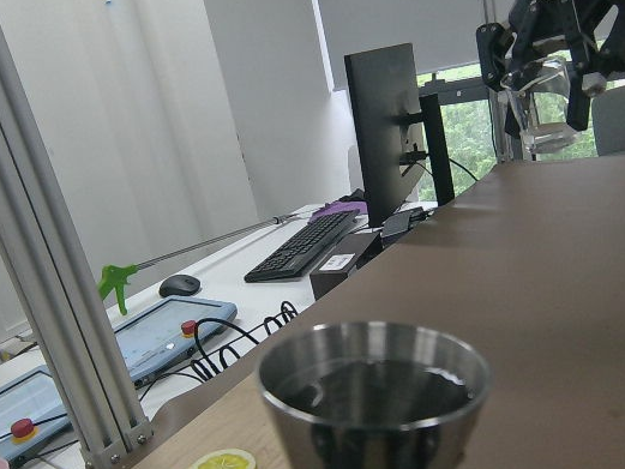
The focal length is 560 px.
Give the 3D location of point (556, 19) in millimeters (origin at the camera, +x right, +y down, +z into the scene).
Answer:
(201, -177, 462)

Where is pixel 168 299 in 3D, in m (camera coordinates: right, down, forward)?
(-0.313, 0.141, 1.216)

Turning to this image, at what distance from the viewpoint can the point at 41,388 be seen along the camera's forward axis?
937mm

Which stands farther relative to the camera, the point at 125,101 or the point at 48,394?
the point at 125,101

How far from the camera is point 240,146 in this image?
2.471m

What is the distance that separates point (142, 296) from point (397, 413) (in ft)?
4.401

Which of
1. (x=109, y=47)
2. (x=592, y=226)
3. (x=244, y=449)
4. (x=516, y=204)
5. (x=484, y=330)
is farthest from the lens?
(x=109, y=47)

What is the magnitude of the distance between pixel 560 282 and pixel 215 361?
1.825 ft

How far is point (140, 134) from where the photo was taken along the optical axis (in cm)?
268.4

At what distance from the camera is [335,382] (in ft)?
0.403

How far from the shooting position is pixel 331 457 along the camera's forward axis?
99 millimetres

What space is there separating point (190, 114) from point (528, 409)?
7.508ft

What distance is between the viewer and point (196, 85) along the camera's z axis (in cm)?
248.1

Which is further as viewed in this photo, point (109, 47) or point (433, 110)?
point (109, 47)

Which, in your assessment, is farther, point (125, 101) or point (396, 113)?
point (125, 101)

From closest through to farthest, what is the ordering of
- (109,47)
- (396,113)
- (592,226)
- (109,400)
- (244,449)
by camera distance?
(244,449), (109,400), (592,226), (396,113), (109,47)

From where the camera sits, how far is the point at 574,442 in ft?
1.507

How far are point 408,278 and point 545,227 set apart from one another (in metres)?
0.274

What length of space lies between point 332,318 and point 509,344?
25.3cm

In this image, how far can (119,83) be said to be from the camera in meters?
2.611

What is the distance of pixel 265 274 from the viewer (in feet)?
4.160

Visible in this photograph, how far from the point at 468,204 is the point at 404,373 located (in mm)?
1105

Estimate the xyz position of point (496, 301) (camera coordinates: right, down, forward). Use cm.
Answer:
(24.3, 8.9, 73.1)
